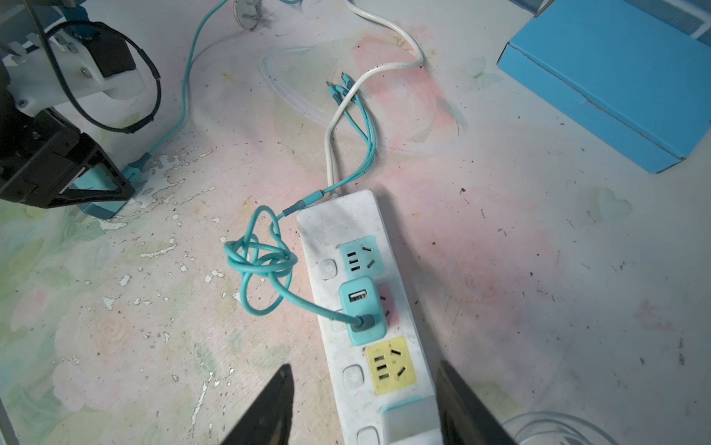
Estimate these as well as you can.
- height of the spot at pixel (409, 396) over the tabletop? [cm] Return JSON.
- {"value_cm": 2.7}
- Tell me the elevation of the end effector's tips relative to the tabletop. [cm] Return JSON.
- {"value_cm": 14.7}
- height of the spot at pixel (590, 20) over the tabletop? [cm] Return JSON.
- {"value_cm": 3.0}
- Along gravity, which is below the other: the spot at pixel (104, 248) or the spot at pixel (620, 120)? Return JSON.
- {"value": "spot at pixel (104, 248)"}
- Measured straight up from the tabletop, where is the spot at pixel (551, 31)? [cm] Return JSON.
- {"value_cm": 3.0}
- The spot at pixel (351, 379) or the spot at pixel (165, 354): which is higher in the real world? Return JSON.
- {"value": "spot at pixel (351, 379)"}
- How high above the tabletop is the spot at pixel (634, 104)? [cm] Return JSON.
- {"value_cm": 2.9}
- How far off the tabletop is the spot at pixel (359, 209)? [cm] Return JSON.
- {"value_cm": 3.0}
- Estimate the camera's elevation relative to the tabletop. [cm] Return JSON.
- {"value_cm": 25.2}
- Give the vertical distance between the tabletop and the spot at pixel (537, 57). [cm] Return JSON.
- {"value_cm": 2.9}
